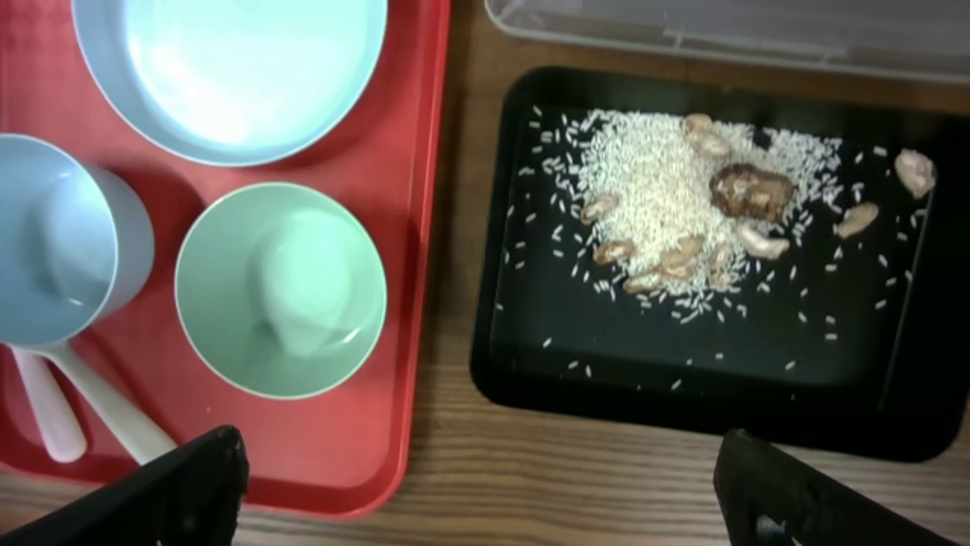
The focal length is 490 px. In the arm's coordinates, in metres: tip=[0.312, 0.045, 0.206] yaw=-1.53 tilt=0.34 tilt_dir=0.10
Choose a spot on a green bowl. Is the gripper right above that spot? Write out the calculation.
Green bowl: at (281, 282)
Going straight down, the gripper lands at: (488, 299)
Offset right in the image ≈ -0.133 m
Offset up in the image ≈ 0.008 m
Image right, in the arm's axes = (cos(yaw), sin(yaw)) = (cos(-1.53), sin(-1.53)) = (0.041, -0.999)
Image up, in the arm's axes = (-sin(yaw), cos(yaw)) = (0.999, 0.041)
Move = offset right · image right + offset up · image up = -0.133 · (0.041, -0.999) + 0.008 · (0.999, 0.041) = (0.003, 0.133) m
Target = tip + move = (0.312, 0.045) + (0.003, 0.133) = (0.315, 0.178) m
Distance to move = √(0.003² + 0.133²) = 0.133 m
Lined up (within 0.02 m)? 0.133 ≥ 0.02, so no
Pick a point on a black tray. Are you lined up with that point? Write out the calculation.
Black tray: at (870, 396)
Going straight down, the gripper lands at: (488, 299)
Offset right in the image ≈ 0.236 m
Offset up in the image ≈ -0.059 m
Image right, in the arm's axes = (cos(yaw), sin(yaw)) = (cos(-1.53), sin(-1.53)) = (0.041, -0.999)
Image up, in the arm's axes = (-sin(yaw), cos(yaw)) = (0.999, 0.041)
Move = offset right · image right + offset up · image up = 0.236 · (0.041, -0.999) + (-0.059) · (0.999, 0.041) = (-0.049, -0.238) m
Target = tip + move = (0.312, 0.045) + (-0.049, -0.238) = (0.263, -0.193) m
Distance to move = √((-0.049)² + (-0.238)²) = 0.243 m
Lined up (within 0.02 m)? 0.243 ≥ 0.02, so no
